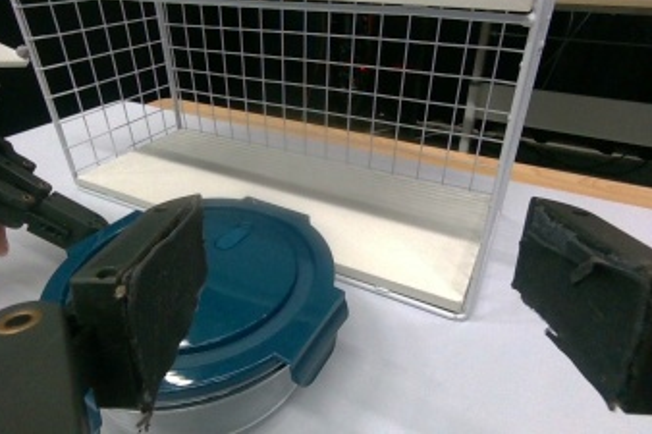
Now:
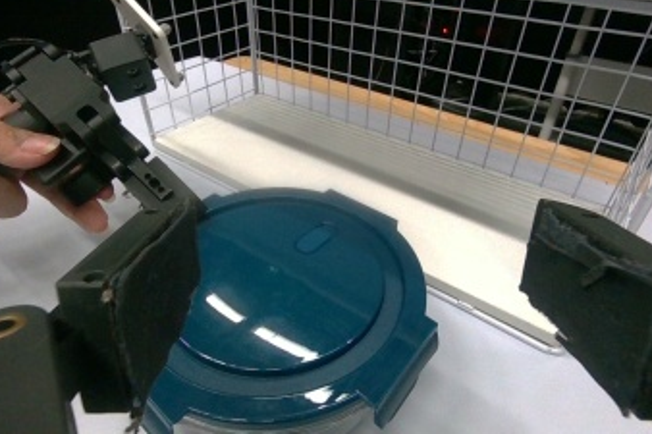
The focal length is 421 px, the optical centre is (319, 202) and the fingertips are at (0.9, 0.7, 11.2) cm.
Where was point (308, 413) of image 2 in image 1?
[230, 375]
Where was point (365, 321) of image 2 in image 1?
[280, 297]
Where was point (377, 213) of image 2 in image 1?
[290, 211]
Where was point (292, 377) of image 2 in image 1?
[215, 350]
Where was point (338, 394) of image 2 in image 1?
[257, 358]
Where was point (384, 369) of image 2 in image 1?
[298, 334]
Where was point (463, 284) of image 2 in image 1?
[378, 271]
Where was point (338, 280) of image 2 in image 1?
[255, 268]
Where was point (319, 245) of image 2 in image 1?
[237, 242]
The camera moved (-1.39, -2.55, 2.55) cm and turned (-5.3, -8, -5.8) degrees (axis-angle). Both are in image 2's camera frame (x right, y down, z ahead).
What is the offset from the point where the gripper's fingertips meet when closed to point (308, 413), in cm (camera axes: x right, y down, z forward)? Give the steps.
Match in image 1: (230, 375)
Lens distortion: small
With the camera's turn undone = (230, 375) rotated by (5.3, 8, 5.8) degrees = (278, 322)
Shift in y = 322 - 413 = -91 px
Pixels from centre = 322 - 202 = 120 px
Depth = (focal length * move down - pixels from centre * move ahead) / shift = (421 * (-2.55) - 120 * 2.55) / (-91) = (-1073.55 - 306) / (-91) = -1379.55 / (-91) = 15.2 cm
Right of the camera = (x - centre x) * depth / focal length = (308 - 319) * 15.2 / 421 = -0.4 cm
Down from the camera = (y - centre y) * depth / focal length = (413 - 202) * 15.2 / 421 = 7.6 cm
From the fingertips = (right, down, depth) - fingertips = (-0.4, 7.6, 15.2) - (0.9, 0.7, 11.2) = (-1.3, 6.9, 4.0) cm
Is that point where the fingertips would close? no
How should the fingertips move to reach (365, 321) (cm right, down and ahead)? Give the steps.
Match in image 1: (280, 297)
Lens distortion: small
With the camera's turn undone = (280, 297) rotated by (5.3, 8, 5.8) degrees = (332, 255)
Shift in y = 255 - 321 = -66 px
Pixels from centre = 255 - 202 = 53 px
Depth = (focal length * move down - pixels from centre * move ahead) / shift = (421 * (-2.55) - 53 * 2.55) / (-66) = (-1073.55 - 135.15) / (-66) = -1208.7 / (-66) = 18.3 cm
Right of the camera = (x - centre x) * depth / focal length = (365 - 319) * 18.3 / 421 = 2.0 cm
Down from the camera = (y - centre y) * depth / focal length = (321 - 202) * 18.3 / 421 = 5.2 cm
From the fingertips = (right, down, depth) - fingertips = (2.0, 5.2, 18.3) - (0.9, 0.7, 11.2) = (1.1, 4.5, 7.1) cm
Is that point where the fingertips would close? no
